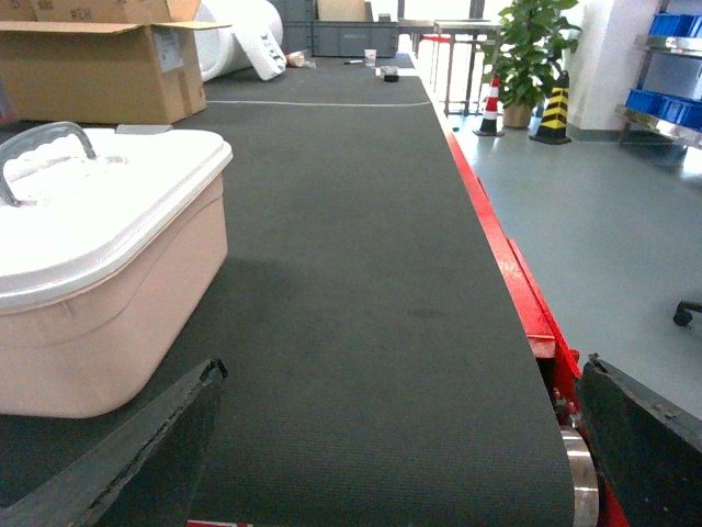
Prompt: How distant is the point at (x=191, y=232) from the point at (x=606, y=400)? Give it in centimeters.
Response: 40.3

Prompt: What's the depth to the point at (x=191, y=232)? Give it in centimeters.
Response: 42.5

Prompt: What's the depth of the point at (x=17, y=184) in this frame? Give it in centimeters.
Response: 37.0

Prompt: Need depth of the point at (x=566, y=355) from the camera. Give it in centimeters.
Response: 42.0

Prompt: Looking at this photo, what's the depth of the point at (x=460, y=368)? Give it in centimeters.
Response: 40.6

